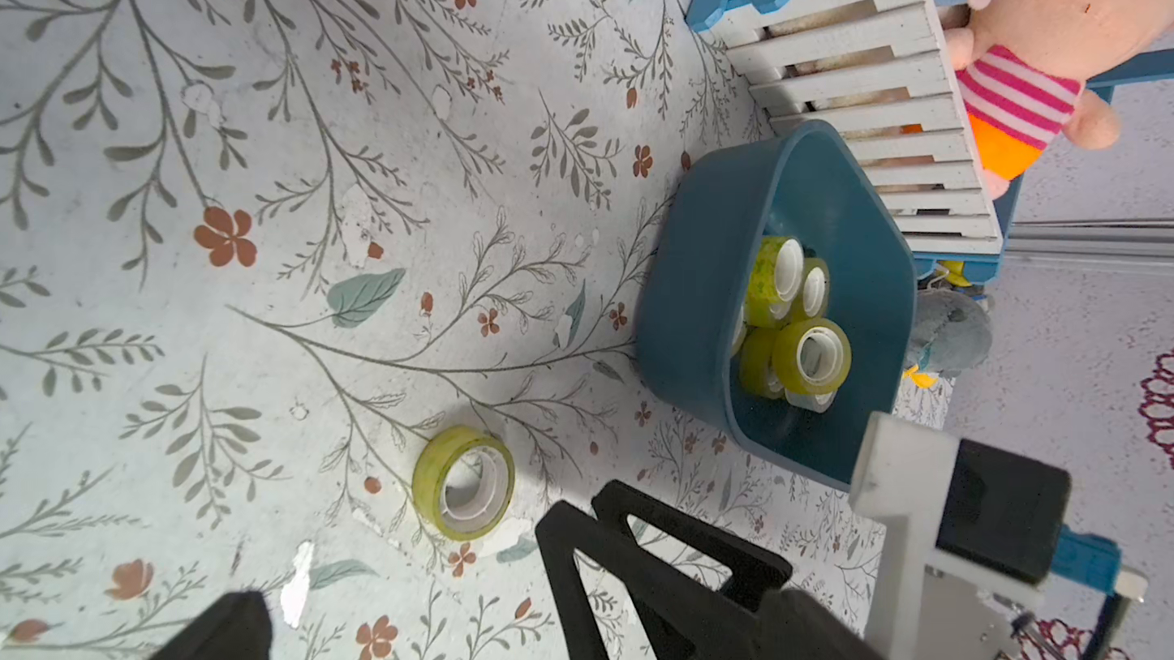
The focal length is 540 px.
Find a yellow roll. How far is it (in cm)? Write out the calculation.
Pixel: (758, 382)
Edge pixels: (756, 329), (762, 396)
Size in pixels = √((762 − 756)² + (396 − 329)²) = 67 px
Physical size ≈ 4.5 cm
Distance from the camera = focal length × physical size / size in pixels = 540 × 4.5 / 67 = 36.3 cm
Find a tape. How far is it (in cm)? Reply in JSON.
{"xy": [466, 476], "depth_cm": 24.7}
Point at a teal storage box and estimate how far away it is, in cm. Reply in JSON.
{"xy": [715, 216], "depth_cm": 27.9}
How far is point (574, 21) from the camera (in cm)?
25.4
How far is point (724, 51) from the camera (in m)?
0.333
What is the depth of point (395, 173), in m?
0.208
